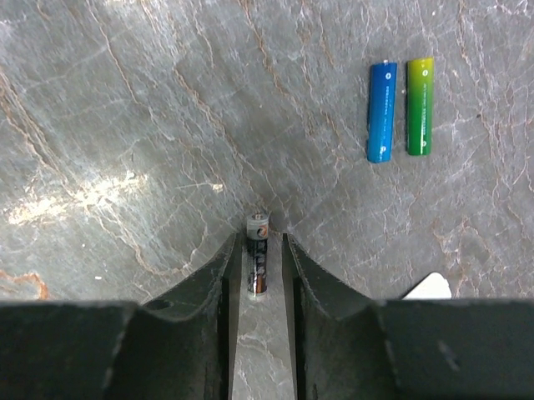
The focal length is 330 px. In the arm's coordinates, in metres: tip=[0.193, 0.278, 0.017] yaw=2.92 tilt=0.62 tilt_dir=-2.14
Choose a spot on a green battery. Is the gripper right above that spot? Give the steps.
Green battery: pixel (419, 106)
Going straight down, the gripper lands at: (260, 240)
Gap right in the image ≈ 0.072 m
Gap up in the image ≈ 0.059 m
Image right, in the arm's axes = (cos(yaw), sin(yaw)) = (cos(2.92), sin(2.92)) = (-0.976, 0.220)
Image up, in the arm's axes = (-sin(yaw), cos(yaw)) = (-0.220, -0.976)
Move = gap right × image right + gap up × image up = 0.072 × (-0.976, 0.220) + 0.059 × (-0.220, -0.976) = (-0.083, -0.042) m
New position = tip + move = (0.193, 0.278) + (-0.083, -0.042) = (0.110, 0.236) m
Distance to move = √((-0.083)² + (-0.042)²) = 0.093 m
Lined up (within 0.02 m)? 0.093 ≥ 0.02, so no
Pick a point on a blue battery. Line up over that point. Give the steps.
Blue battery: pixel (380, 112)
Going straight down, the gripper lands at: (260, 240)
Gap right in the image ≈ 0.053 m
Gap up in the image ≈ 0.056 m
Image right, in the arm's axes = (cos(yaw), sin(yaw)) = (cos(2.92), sin(2.92)) = (-0.976, 0.220)
Image up, in the arm's axes = (-sin(yaw), cos(yaw)) = (-0.220, -0.976)
Move = gap right × image right + gap up × image up = 0.053 × (-0.976, 0.220) + 0.056 × (-0.220, -0.976) = (-0.064, -0.043) m
New position = tip + move = (0.193, 0.278) + (-0.064, -0.043) = (0.129, 0.235) m
Distance to move = √((-0.064)² + (-0.043)²) = 0.077 m
Lined up before the move (within 0.02 m)? 0.077 ≥ 0.02, so no
